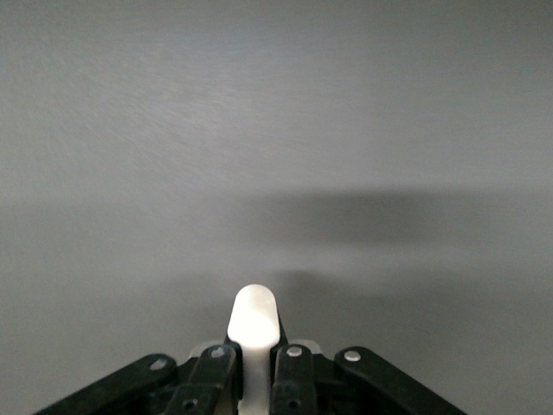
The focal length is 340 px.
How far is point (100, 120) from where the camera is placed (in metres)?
0.197

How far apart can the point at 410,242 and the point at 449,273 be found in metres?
0.029

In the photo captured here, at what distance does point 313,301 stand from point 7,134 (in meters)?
0.205

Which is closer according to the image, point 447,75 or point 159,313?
point 447,75

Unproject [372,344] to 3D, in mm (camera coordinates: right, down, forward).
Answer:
(58, 82, 203)

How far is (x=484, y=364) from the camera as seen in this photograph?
20.1 cm

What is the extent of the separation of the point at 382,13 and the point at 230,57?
8.4 cm

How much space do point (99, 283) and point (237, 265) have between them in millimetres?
87

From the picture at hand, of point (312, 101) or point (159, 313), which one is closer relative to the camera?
point (312, 101)

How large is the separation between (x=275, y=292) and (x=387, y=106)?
0.404 feet

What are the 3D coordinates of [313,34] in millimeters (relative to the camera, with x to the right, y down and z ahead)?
(20, -93, 184)

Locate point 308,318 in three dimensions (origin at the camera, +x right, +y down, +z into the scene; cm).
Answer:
(1.9, 6.7, 20.4)

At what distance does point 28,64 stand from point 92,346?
0.565ft

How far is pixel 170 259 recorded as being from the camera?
0.673 ft

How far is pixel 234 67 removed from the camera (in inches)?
7.43

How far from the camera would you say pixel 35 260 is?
0.211 meters

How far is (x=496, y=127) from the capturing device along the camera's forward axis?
0.603 ft

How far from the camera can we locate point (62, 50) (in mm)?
194

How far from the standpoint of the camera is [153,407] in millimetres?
107

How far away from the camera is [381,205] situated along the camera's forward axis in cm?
19.3
